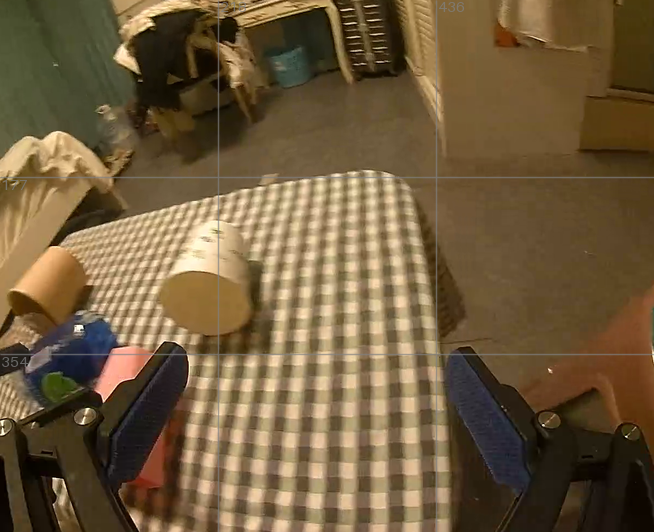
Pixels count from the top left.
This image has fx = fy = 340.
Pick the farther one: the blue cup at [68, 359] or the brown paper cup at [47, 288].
The brown paper cup, it's more distant.
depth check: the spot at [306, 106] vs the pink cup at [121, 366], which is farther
I'd go with the spot at [306, 106].
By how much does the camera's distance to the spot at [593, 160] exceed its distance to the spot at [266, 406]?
Close to 0.798 metres.
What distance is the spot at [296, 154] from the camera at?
The depth is 1.499 metres.
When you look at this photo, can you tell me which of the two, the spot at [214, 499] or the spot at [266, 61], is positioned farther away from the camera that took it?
I think the spot at [266, 61].
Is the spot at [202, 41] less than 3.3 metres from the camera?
yep
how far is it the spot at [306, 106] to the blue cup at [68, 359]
Roughly 1.995 metres in a straight line.
